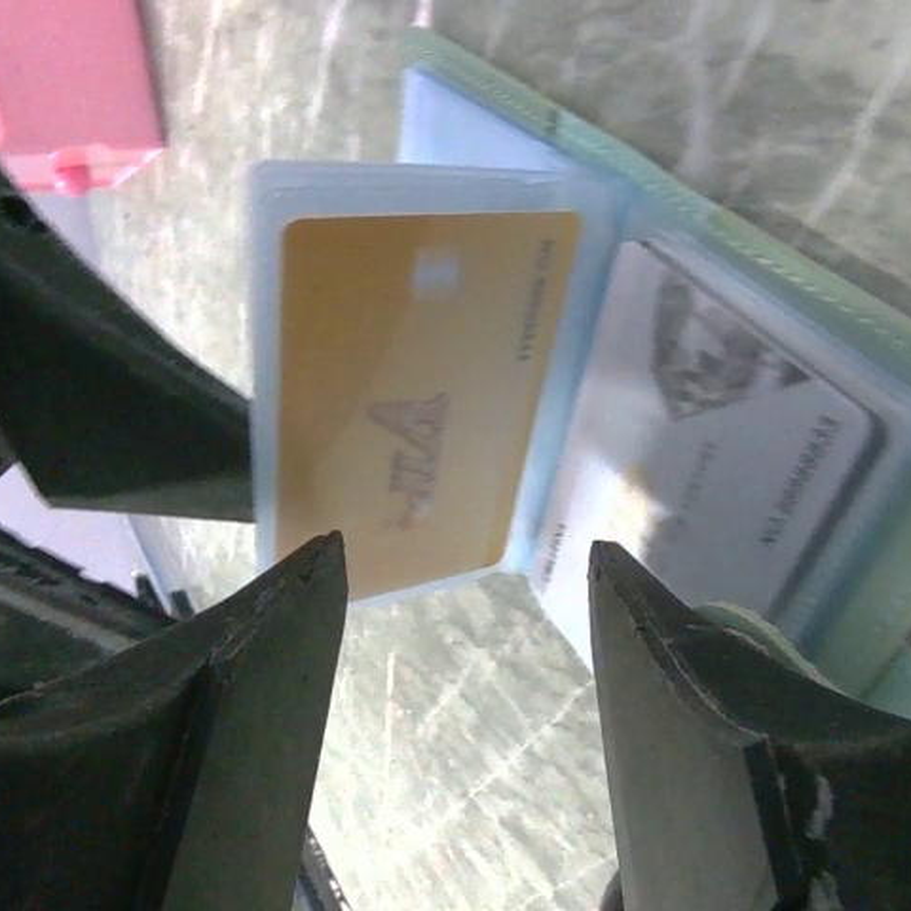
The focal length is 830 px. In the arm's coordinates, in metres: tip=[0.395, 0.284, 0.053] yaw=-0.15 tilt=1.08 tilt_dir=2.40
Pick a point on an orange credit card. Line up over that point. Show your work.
Orange credit card: pixel (422, 295)
Going straight down, the gripper lands at: (586, 518)
Error right in the picture ≈ -0.005 m
Error up in the picture ≈ 0.046 m
Picture right, in the arm's axes = (cos(yaw), sin(yaw)) = (cos(-0.15), sin(-0.15)) = (0.989, -0.149)
Picture up, in the arm's axes = (-sin(yaw), cos(yaw)) = (0.149, 0.989)
Move = error right · picture right + error up · picture up = -0.005 · (0.989, -0.149) + 0.046 · (0.149, 0.989) = (0.002, 0.046) m
Target = tip + move = (0.395, 0.284) + (0.002, 0.046) = (0.397, 0.330) m
Length of the move = √(0.002² + 0.046²) = 0.046 m
Lined up before moving (within 0.02 m)? 0.046 ≥ 0.02, so no
